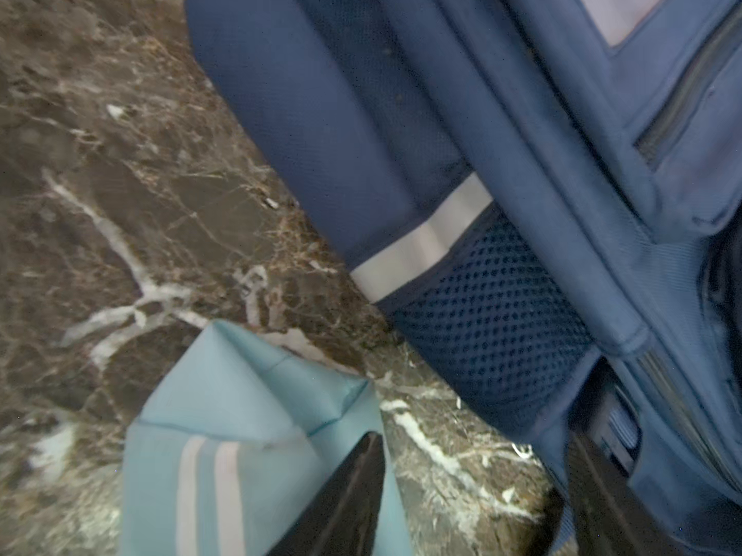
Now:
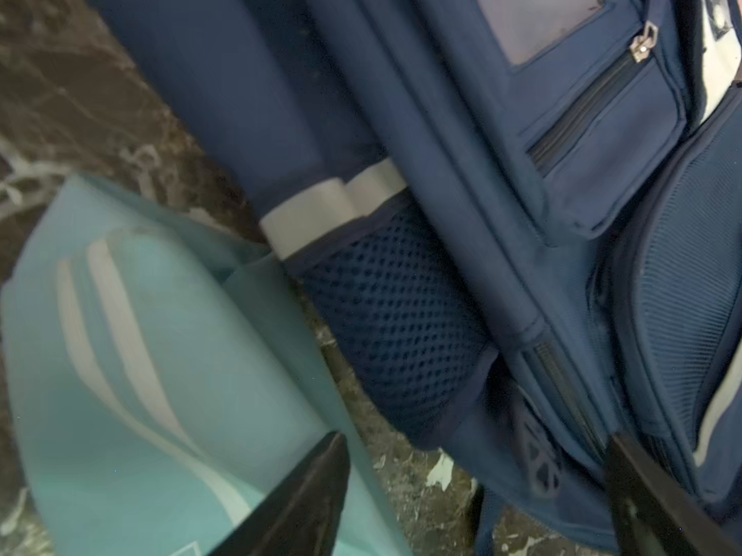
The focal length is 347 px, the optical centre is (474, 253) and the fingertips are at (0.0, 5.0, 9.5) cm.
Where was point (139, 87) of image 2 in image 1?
[260, 208]
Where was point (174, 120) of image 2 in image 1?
[285, 237]
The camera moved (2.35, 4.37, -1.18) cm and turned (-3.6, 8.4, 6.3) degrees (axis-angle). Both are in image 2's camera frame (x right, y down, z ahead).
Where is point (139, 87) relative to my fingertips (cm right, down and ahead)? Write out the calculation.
Match in image 1: (260, 208)
Lens distortion: small
Corrected for the turn = (260, 208) rotated by (3.6, -8.4, -6.3) degrees = (174, 209)
Disparity in y = 209 - 87 = 122 px
Pixels from centre = 209 - 253 = -44 px
Depth = (focal length · move down - pixels from centre · move ahead) / disparity = (347 · 4.37 - (-44) · (-1.18)) / 122 = (1516.39 - 51.92) / 122 = 1464.47 / 122 = 12.0 cm
Right of the camera ≈ -11.6 cm
Down from the camera ≈ -5.4 cm
Offset = (right, down, depth) - fingertips = (-11.6, -5.4, 12.0) - (0.0, 5.0, 9.5) = (-11.6, -10.4, 2.5) cm
Would the fingertips close on that exact spot? no
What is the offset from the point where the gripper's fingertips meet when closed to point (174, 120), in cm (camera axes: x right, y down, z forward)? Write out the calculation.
Match in image 1: (285, 237)
Lens distortion: small
Corrected for the turn = (285, 237) rotated by (3.6, -8.4, -6.3) degrees = (210, 238)
Disparity in y = 238 - 120 = 118 px
Pixels from centre = 238 - 253 = -15 px
Depth = (focal length · move down - pixels from centre · move ahead) / disparity = (347 · 4.37 - (-15) · (-1.18)) / 118 = (1516.39 - 17.7) / 118 = 1498.69 / 118 = 12.7 cm
Right of the camera ≈ -11.0 cm
Down from the camera ≈ -4.6 cm
Offset = (right, down, depth) - fingertips = (-11.0, -4.6, 12.7) - (0.0, 5.0, 9.5) = (-11.0, -9.6, 3.2) cm
Would the fingertips close on that exact spot? no
